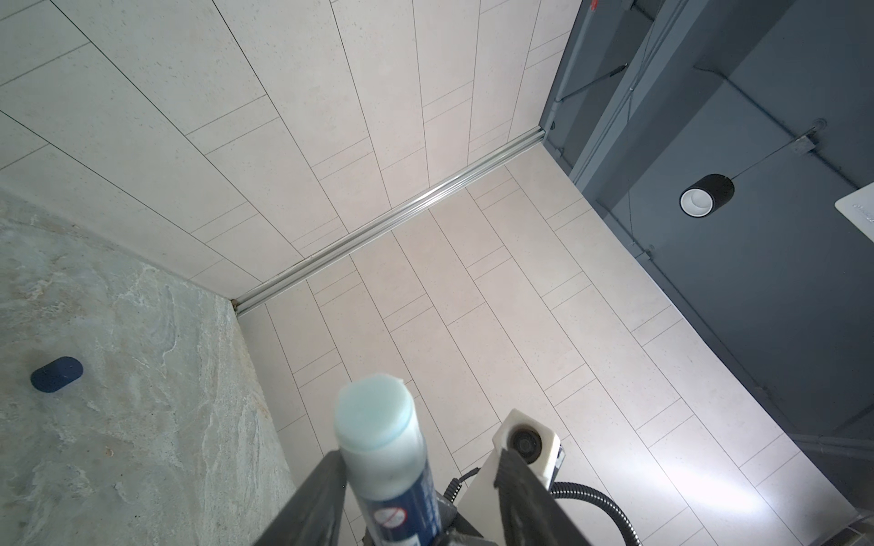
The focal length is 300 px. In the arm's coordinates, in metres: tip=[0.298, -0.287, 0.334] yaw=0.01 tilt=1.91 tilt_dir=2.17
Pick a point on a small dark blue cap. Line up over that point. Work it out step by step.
Small dark blue cap: pixel (62, 370)
Where the gripper would land: (371, 502)
Error right in the picture ≈ -0.210 m
Error up in the picture ≈ 0.215 m
Picture right, in the arm's axes = (cos(yaw), sin(yaw)) = (cos(0.01), sin(0.01)) = (1.000, 0.010)
Picture up, in the arm's axes = (-sin(yaw), cos(yaw)) = (-0.010, 1.000)
Move = error right × picture right + error up × picture up = -0.210 × (1.000, 0.010) + 0.215 × (-0.010, 1.000) = (-0.212, 0.213) m
New position = tip + move = (0.298, -0.287) + (-0.212, 0.213) = (0.086, -0.074) m
Distance to move = √((-0.212)² + 0.213²) = 0.301 m
Already lined up (within 0.02 m)? 0.301 ≥ 0.02, so no
